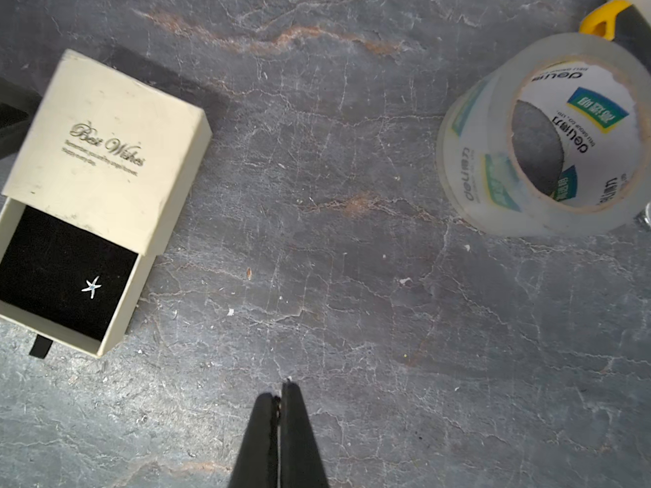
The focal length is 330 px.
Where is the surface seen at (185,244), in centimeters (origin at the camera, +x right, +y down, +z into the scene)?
(-8.8, 0.0, 19.7)

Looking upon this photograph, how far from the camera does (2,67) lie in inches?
6.85

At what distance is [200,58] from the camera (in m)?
0.201

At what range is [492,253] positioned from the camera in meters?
0.243

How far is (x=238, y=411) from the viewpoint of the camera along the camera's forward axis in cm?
20.3

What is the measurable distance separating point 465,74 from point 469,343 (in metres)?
0.168

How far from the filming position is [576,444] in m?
0.253

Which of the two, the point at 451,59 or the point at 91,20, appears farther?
the point at 451,59

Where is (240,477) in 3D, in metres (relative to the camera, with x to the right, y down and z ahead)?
(-0.017, 0.043, 0.065)

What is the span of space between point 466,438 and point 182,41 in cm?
30.2

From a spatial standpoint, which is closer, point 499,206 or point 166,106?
point 166,106

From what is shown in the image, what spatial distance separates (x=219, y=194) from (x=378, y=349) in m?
0.138

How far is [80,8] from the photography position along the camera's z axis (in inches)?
7.27

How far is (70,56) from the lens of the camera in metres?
0.152

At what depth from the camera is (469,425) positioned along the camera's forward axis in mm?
237

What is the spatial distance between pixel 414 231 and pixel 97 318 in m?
0.204

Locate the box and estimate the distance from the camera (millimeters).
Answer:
(94, 191), 155 millimeters

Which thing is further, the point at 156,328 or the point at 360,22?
the point at 360,22
